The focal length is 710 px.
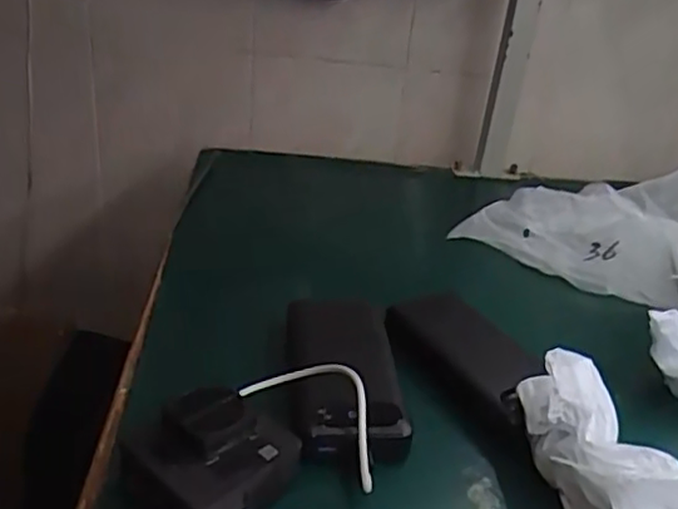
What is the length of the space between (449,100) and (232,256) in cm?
37.8

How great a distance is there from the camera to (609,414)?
1.385 ft

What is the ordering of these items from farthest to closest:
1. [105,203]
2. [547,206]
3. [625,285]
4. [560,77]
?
[105,203] → [560,77] → [547,206] → [625,285]

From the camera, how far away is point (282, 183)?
0.924 meters

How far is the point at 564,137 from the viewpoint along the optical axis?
95.7 cm

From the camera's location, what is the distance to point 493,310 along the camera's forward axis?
69.0 centimetres

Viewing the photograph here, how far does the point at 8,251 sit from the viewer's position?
104.7cm

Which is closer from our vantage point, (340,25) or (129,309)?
(340,25)

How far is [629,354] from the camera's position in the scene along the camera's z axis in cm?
58.9

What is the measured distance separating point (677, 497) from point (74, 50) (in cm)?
87.9

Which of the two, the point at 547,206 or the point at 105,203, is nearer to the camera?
the point at 547,206

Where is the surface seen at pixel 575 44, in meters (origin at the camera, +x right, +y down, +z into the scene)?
(0.297, -0.263, 0.876)

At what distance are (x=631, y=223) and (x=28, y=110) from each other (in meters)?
0.790

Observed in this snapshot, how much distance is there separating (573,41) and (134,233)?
648mm

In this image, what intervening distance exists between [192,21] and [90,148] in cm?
24.6

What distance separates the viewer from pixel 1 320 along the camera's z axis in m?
0.836

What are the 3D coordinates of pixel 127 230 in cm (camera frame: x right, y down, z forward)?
(-30.2, -3.5, 103.3)

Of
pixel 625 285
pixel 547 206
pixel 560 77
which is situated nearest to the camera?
pixel 625 285

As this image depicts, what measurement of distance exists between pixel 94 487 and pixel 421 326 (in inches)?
10.62

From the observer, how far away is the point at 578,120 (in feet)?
3.113

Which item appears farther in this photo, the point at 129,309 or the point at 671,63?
the point at 129,309

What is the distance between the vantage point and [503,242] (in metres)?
0.728

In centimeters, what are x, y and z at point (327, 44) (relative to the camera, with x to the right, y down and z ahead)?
(-1.4, -27.3, 92.7)
